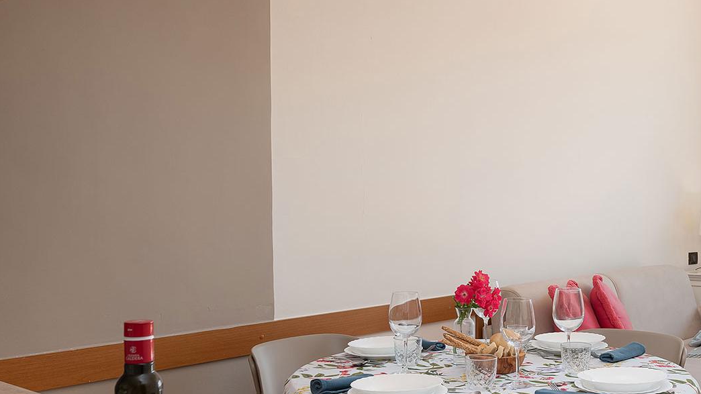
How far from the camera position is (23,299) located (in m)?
2.57

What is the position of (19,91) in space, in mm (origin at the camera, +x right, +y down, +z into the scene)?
(-974, -308, 2581)

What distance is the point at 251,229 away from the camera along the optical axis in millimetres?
3113

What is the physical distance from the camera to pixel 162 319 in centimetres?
288

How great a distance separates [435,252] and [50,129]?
1.78 m

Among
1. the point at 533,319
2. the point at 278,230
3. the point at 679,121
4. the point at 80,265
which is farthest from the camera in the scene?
the point at 679,121

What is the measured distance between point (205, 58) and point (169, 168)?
422 millimetres

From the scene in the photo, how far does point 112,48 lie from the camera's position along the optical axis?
279cm

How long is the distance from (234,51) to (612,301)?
218cm

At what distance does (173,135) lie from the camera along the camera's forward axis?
2.92 meters

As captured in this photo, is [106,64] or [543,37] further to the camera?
[543,37]

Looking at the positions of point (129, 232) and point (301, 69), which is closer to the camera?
point (129, 232)

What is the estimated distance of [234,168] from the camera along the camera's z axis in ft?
10.1

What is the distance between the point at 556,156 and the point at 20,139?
2.80m

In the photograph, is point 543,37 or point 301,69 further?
point 543,37

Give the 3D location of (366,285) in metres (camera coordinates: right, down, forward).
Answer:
(0.07, 0.39, 3.49)

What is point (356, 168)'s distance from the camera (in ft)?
11.4

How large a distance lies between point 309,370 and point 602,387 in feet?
2.98

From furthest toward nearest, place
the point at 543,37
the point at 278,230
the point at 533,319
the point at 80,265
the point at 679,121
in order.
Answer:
the point at 679,121
the point at 543,37
the point at 278,230
the point at 80,265
the point at 533,319

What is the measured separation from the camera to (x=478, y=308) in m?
2.41

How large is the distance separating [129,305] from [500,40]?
7.55ft

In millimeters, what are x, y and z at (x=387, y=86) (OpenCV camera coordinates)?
(167, -485, 3600)

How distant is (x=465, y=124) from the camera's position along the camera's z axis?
3.92 metres
